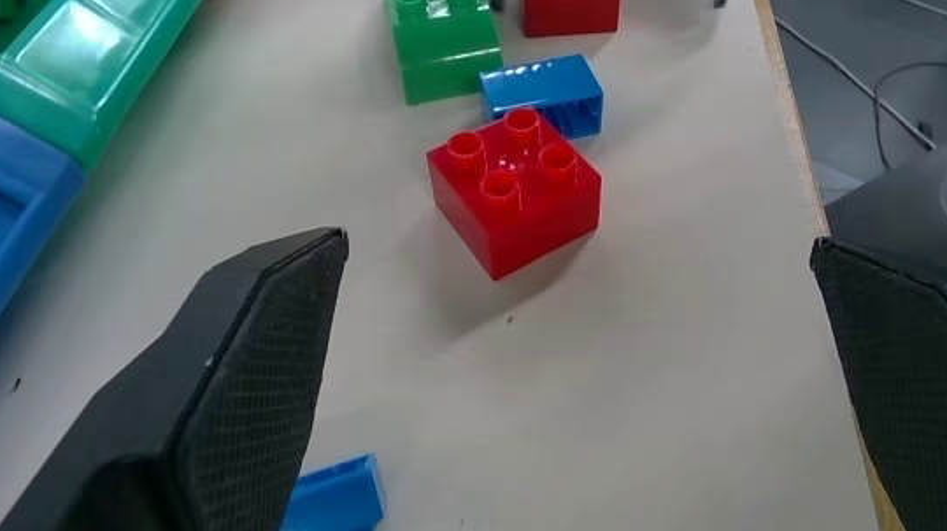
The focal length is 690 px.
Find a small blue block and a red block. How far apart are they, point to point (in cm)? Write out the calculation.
Small blue block: at (560, 88), depth ≈ 20.3 cm
Red block: at (518, 191), depth ≈ 16.8 cm
Gap in the image plane ≈ 3.4 cm
Depth gap = 20.3 - 16.8 = 3.5 cm
Distance = sqrt(gap in the image plane^2 + depth gap^2) = sqrt(3.4^2 + 3.5^2) = 4.9 cm
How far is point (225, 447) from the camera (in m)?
0.063
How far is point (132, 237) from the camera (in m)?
0.192
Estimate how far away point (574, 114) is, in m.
0.204
